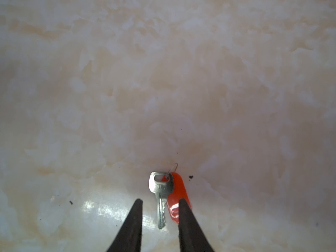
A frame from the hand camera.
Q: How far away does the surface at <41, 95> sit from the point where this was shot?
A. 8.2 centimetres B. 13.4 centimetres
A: B. 13.4 centimetres
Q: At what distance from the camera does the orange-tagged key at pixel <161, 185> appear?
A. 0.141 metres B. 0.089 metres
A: A. 0.141 metres
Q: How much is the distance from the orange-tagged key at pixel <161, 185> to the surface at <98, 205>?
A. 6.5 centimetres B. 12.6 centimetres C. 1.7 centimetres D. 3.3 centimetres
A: A. 6.5 centimetres
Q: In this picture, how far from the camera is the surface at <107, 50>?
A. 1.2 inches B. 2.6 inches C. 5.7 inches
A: C. 5.7 inches
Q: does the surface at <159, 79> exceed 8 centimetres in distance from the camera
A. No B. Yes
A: B. Yes
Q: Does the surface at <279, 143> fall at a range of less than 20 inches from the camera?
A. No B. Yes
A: B. Yes
